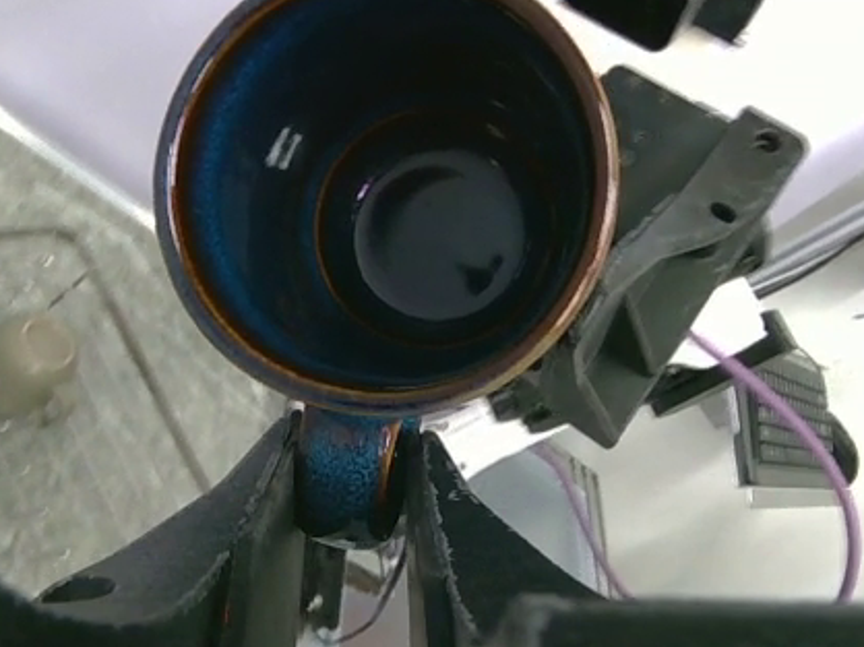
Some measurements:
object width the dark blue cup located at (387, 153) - 6.4 cm.
